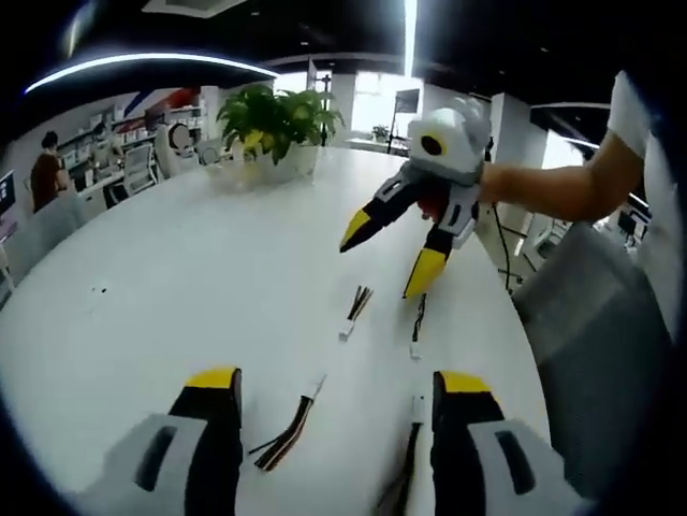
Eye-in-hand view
> How far back from the lens is the surface at column 430, row 277 (m)? Digits only.
0.191
> which is nearer, the surface at column 351, row 90 or the white desk located at column 161, row 290
white desk located at column 161, row 290
> From the camera's point of view, is the surface at column 234, row 228 or the surface at column 253, row 401 farther away?
surface at column 234, row 228
> Does the surface at column 376, row 384 lie farther from the camera than the potted plant located at column 275, row 118?
no
> How far does the camera sit from the surface at column 275, row 374 (m)? Digits only.
0.168
> Camera distance of the surface at column 290, row 246 (m)? Digits only.
0.335
> Measure the straight-line distance from the potted plant located at column 275, row 118 to the white desk located at column 161, row 290. In m, please. Digits only.
0.507
